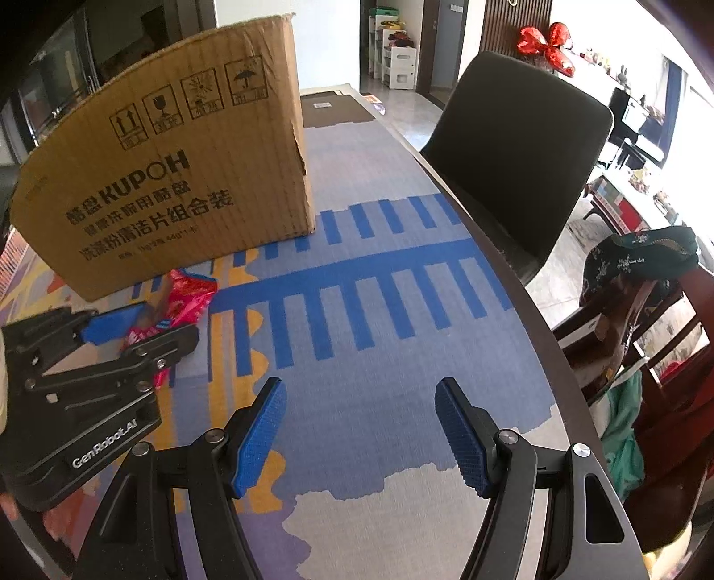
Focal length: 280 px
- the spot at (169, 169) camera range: 106 mm
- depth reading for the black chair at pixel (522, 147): 402 mm
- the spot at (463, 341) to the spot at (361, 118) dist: 328 mm
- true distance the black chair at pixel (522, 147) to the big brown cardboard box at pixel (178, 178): 558 mm
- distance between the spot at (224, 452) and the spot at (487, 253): 194 mm
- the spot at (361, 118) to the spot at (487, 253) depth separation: 130 mm
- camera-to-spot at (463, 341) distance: 150 mm
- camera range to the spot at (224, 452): 66 mm
